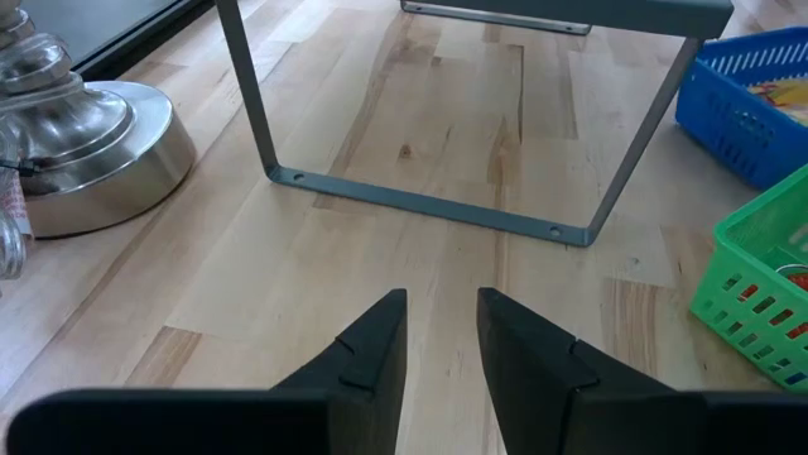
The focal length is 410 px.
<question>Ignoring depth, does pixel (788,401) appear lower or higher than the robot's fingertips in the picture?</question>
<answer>lower</answer>
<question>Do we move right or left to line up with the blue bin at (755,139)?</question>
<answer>right</answer>
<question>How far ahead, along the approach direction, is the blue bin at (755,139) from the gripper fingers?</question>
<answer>18.0 cm</answer>
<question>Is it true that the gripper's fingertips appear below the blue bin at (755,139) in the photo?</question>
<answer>yes</answer>
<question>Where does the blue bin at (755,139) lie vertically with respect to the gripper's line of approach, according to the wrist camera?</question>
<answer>up 2.1 cm</answer>
